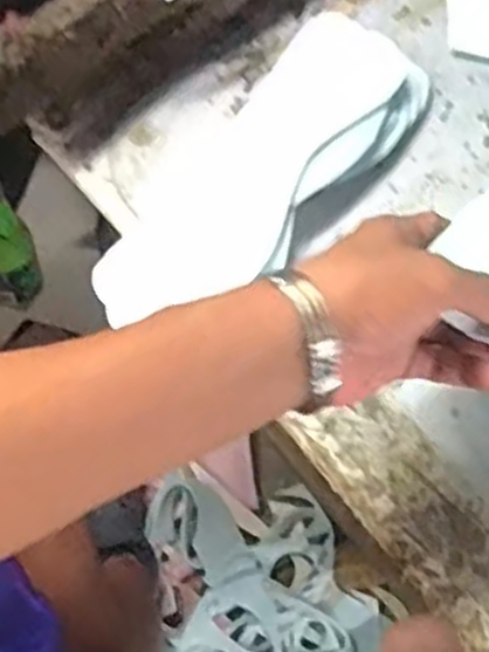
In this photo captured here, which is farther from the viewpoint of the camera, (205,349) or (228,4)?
(228,4)

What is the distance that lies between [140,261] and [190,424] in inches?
8.52

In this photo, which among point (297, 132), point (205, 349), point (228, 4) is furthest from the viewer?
point (228, 4)

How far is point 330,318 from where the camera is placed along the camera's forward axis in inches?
15.67

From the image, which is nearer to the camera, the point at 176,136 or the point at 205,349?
the point at 205,349

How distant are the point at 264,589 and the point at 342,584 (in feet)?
0.27

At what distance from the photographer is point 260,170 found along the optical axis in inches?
23.68

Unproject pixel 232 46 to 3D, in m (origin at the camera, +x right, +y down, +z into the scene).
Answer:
(-0.007, -0.193, 0.670)

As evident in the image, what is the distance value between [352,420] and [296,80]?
0.23 metres

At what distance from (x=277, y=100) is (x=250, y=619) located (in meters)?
0.56

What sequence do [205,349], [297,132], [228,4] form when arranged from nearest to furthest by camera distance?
[205,349] < [297,132] < [228,4]

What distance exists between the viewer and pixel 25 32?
568 millimetres

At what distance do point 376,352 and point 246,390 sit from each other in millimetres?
69

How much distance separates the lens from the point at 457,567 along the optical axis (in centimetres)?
52.5

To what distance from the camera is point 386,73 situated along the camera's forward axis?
2.011 feet

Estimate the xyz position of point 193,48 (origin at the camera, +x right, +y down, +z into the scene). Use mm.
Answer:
(-34, -192, 677)

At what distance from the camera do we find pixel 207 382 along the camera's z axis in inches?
15.02

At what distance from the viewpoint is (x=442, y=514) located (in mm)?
534

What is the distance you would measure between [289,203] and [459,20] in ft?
0.64

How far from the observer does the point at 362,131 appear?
0.60m

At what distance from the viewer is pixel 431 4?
0.66 metres

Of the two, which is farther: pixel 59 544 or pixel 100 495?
pixel 59 544

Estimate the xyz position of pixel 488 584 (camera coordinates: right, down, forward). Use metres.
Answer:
(0.146, 0.155, 0.520)
